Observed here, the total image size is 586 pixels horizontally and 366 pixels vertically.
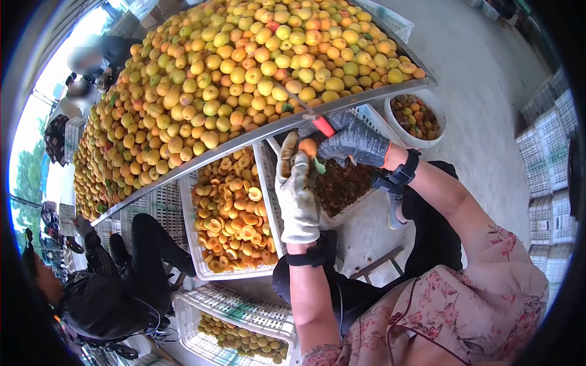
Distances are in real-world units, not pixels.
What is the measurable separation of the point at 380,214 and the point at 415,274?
37.9 cm

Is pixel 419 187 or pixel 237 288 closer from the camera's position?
pixel 419 187

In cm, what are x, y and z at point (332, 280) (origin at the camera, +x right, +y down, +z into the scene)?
(7.2, 21.5, 33.1)

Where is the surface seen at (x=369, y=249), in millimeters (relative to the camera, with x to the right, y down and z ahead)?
(308, 321, 713)

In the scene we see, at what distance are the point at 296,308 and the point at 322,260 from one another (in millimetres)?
106

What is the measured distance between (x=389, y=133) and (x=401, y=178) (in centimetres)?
33.7

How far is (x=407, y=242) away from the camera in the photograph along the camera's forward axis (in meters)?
0.685

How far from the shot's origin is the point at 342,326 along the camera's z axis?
31.6 cm

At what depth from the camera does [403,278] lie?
0.414 metres

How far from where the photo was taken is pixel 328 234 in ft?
1.102

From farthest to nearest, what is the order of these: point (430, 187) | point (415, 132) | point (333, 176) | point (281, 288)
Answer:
point (333, 176) > point (415, 132) > point (281, 288) > point (430, 187)

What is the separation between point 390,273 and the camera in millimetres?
673

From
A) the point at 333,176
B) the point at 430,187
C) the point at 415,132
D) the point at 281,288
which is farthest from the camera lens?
the point at 333,176

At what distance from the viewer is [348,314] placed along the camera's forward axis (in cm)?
33.2

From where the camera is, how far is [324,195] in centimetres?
76.3

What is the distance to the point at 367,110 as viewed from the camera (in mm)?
581

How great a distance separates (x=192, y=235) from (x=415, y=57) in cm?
94.9

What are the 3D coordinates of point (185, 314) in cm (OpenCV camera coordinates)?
(-51.2, 64.3, 55.9)

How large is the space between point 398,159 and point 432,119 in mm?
529

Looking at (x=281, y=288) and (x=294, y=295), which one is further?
(x=281, y=288)

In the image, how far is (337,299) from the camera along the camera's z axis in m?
0.331

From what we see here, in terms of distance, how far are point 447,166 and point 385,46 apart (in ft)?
1.216

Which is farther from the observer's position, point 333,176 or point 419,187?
point 333,176
